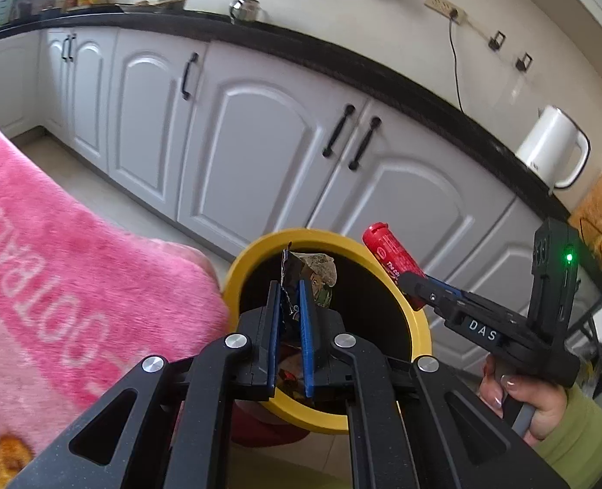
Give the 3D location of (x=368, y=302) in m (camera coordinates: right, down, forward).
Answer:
(0.107, 0.092, 0.405)

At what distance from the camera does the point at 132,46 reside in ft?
1.63

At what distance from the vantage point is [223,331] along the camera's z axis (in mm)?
196

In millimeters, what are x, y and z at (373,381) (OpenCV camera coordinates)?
(20, 37, 64)

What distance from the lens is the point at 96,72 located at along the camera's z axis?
0.58 m

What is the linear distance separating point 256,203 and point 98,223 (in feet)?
1.64

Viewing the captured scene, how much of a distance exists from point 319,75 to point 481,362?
1.06m

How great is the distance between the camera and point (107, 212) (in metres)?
0.83

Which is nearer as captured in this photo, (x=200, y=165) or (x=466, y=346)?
(x=200, y=165)

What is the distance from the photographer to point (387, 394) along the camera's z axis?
0.06 m

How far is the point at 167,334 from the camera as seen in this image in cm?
16.4

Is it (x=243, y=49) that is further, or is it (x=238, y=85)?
(x=238, y=85)

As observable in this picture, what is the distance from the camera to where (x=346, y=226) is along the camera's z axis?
2.084ft

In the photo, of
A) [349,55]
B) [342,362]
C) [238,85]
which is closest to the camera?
[342,362]

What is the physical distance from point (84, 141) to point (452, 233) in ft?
4.45

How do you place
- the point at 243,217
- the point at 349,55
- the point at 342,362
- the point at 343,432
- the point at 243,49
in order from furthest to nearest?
the point at 349,55
the point at 243,217
the point at 243,49
the point at 343,432
the point at 342,362

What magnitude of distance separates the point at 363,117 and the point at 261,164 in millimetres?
266

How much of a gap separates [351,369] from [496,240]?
2.093 feet

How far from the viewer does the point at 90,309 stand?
14.5 centimetres

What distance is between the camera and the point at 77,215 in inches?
7.36

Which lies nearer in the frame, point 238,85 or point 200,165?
point 238,85

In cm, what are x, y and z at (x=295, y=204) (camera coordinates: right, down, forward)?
(-1.4, -9.8, 64.8)

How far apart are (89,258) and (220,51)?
1.779 feet
